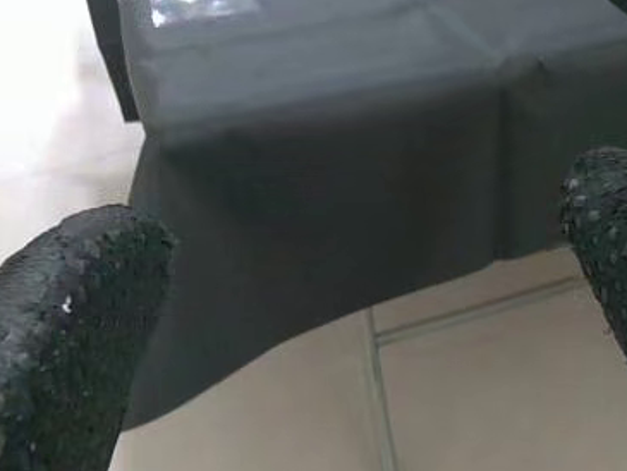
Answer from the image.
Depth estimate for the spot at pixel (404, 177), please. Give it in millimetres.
Roughly 308 millimetres.
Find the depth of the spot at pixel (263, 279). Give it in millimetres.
Roughly 312 millimetres.
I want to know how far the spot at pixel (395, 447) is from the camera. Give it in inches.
Roughly 34.3 inches.
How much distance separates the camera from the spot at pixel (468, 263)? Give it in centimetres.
Roughly 34.8 centimetres.
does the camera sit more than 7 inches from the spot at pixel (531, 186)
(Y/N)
Y.
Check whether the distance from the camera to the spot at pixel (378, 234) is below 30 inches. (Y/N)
Y.
